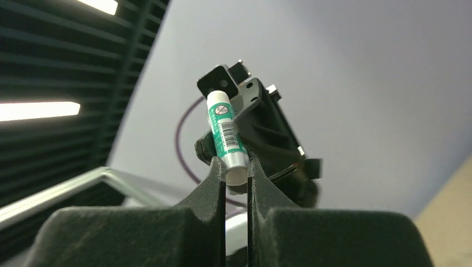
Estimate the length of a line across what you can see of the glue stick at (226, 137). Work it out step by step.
True size: about 1.6 cm
Edges: (214, 142), (237, 134)
Size in the image = sqrt((237 - 214)^2 + (142 - 134)^2) = 24 px
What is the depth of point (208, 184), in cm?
10.8
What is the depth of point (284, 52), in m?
0.679
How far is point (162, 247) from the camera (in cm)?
3.1
